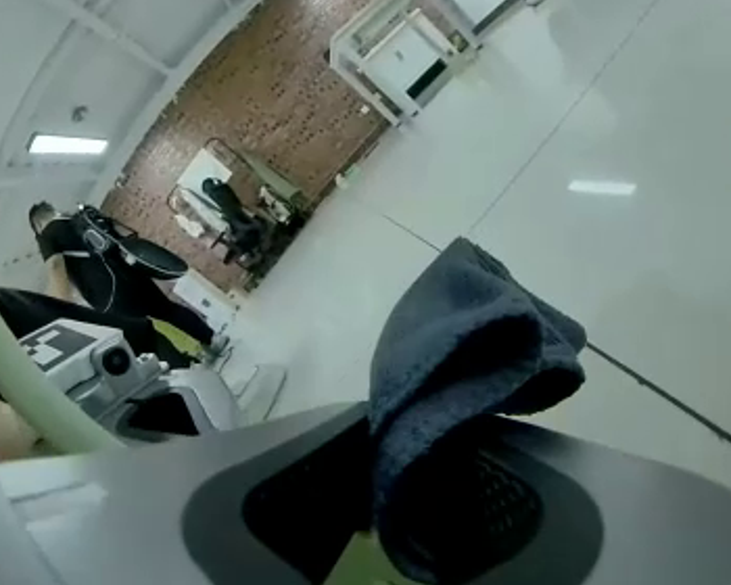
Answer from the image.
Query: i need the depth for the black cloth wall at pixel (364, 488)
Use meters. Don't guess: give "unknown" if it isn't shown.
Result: unknown
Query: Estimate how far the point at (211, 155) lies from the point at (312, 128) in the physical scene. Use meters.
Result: Approx. 1.29 m.
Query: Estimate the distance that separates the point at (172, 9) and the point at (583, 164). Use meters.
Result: Approx. 4.57 m.
